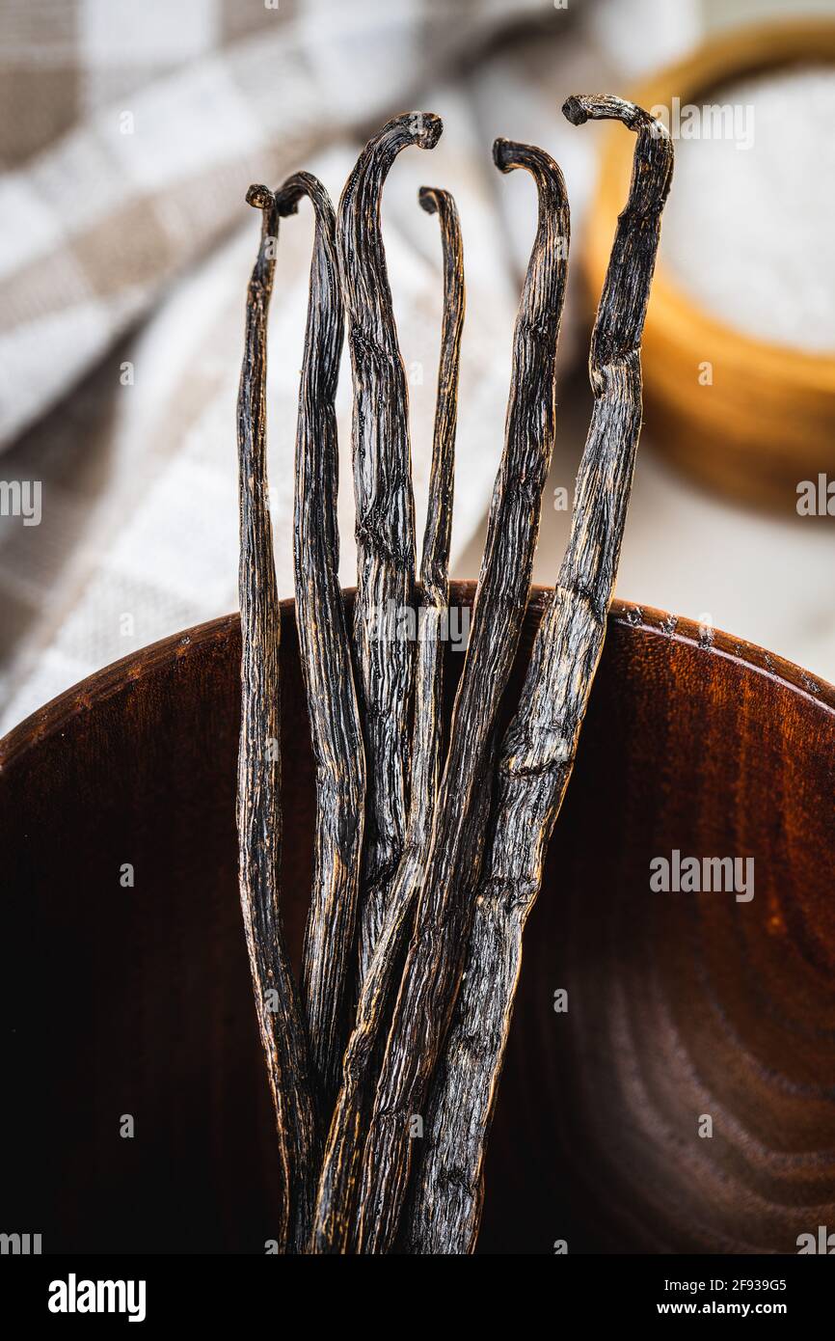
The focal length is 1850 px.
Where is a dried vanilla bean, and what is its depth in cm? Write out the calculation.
Location: (542, 710)
Opposite edges: (437, 1248), (655, 123)
Size in the image = √((655 - 437)² + (1248 - 123)²) = 1146 px
Real size ≈ 13.0 cm
Depth = focal length · real size / size in the image = 1850 · 13.0 / 1146 = 21.0 cm
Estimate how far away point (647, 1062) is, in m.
0.236
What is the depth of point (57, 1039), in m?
0.218
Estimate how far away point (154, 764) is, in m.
0.220
